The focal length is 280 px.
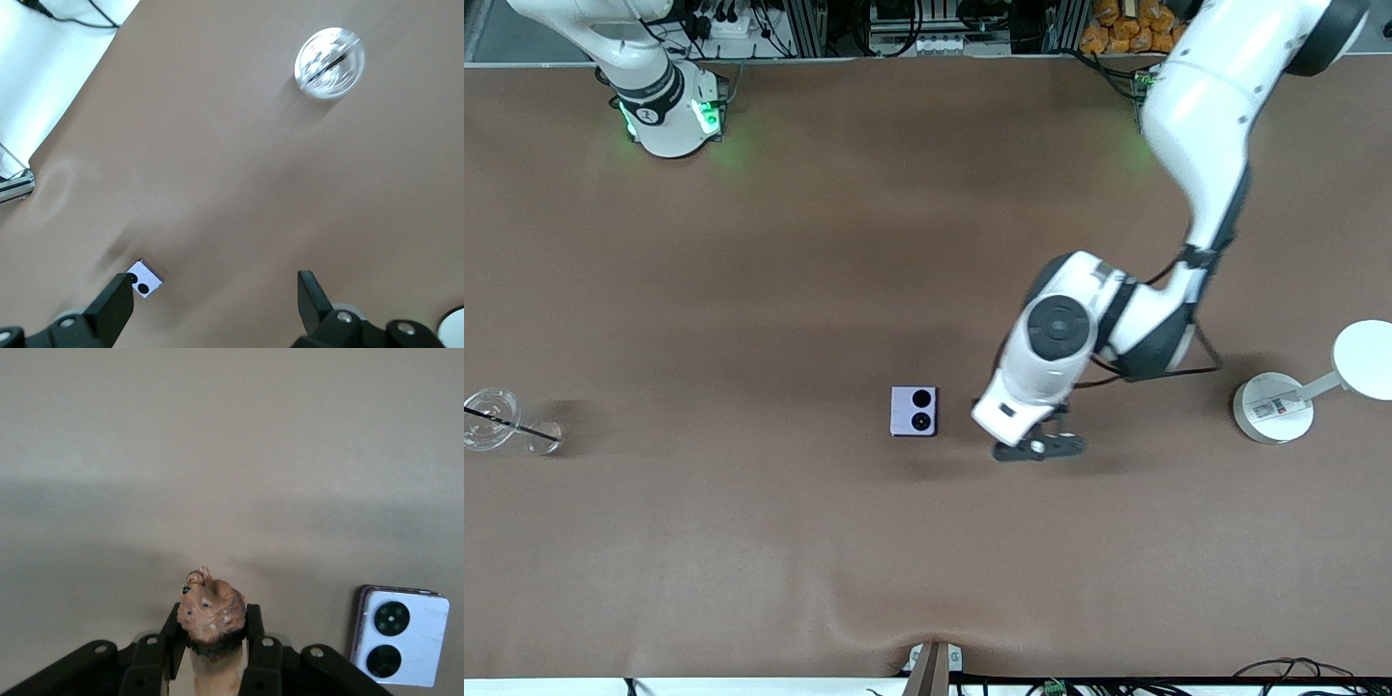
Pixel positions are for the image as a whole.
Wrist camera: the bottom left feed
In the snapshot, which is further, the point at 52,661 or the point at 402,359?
the point at 52,661

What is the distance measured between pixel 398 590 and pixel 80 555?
277mm

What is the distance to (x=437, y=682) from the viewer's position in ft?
0.863

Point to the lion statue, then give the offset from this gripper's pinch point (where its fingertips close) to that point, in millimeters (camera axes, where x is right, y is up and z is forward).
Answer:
(213, 613), offset (0, 22, -34)

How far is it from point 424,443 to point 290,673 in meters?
0.229

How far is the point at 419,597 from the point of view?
9.29 inches

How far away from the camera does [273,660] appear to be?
10.5cm

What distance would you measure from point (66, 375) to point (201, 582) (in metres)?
0.208

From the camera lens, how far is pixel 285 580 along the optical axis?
0.814 feet

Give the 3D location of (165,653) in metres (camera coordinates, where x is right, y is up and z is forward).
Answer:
(-0.028, -0.052, 0.113)

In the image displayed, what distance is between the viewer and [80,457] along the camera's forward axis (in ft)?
0.760

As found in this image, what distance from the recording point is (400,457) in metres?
0.238

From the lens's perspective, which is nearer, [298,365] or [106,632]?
[298,365]

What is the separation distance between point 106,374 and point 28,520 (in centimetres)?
13.8

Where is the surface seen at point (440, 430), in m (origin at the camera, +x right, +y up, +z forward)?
(0.175, 0.080, 0.236)

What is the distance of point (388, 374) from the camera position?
0.753ft

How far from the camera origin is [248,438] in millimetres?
233
